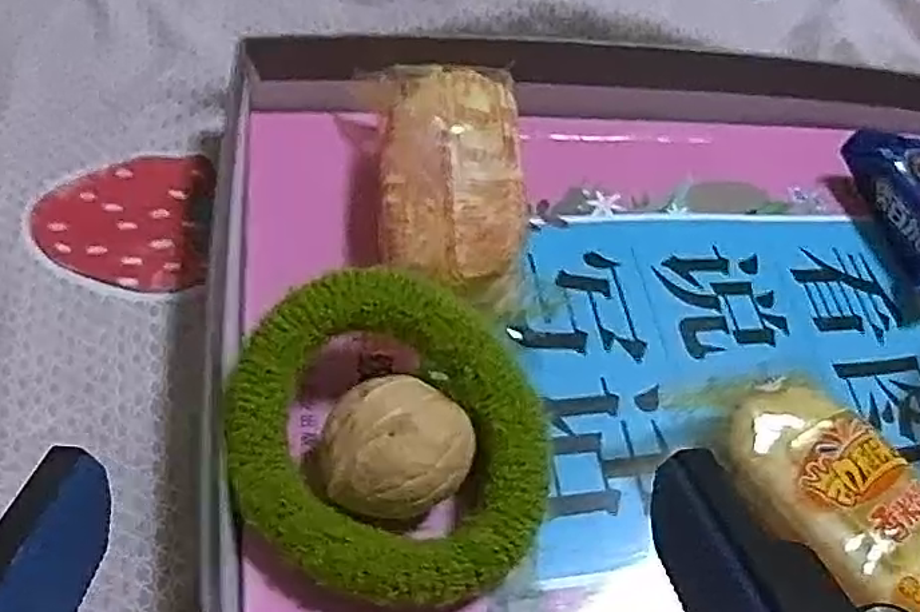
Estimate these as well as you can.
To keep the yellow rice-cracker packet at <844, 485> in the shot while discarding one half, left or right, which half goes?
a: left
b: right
a
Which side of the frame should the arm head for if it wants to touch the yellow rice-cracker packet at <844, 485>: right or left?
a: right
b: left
a
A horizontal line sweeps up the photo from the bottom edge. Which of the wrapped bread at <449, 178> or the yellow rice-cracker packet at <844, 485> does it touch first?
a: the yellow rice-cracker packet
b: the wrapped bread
a
